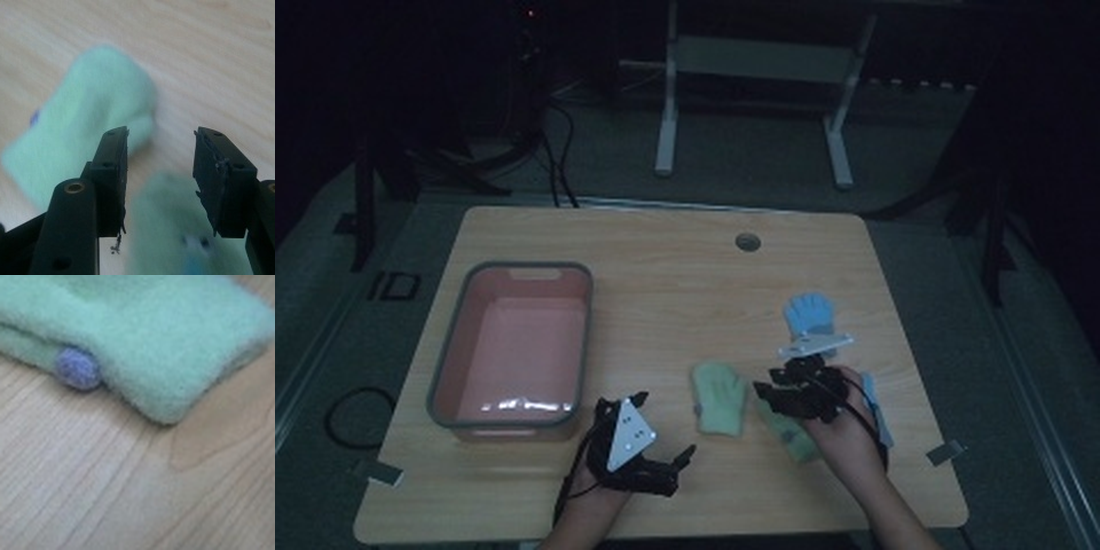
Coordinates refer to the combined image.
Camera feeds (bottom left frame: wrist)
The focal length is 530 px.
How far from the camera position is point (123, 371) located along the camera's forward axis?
160mm

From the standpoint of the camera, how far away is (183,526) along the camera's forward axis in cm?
14.3

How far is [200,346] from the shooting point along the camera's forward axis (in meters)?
0.164

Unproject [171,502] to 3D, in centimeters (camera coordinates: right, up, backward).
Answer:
(0.8, -2.3, -14.8)

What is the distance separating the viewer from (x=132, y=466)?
0.154 m

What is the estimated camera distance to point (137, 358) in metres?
0.160

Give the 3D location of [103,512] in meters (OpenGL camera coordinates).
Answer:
(-0.010, -0.026, -0.143)

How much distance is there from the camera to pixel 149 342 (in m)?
0.164

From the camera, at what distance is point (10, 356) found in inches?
7.05

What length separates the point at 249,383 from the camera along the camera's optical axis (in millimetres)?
180

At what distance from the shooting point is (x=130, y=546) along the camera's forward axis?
138mm

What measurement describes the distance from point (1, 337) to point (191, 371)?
0.217 feet

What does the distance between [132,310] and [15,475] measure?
6.6cm

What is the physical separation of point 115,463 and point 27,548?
3.5cm

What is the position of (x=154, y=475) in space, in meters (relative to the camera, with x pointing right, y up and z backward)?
(0.004, -0.017, -0.152)
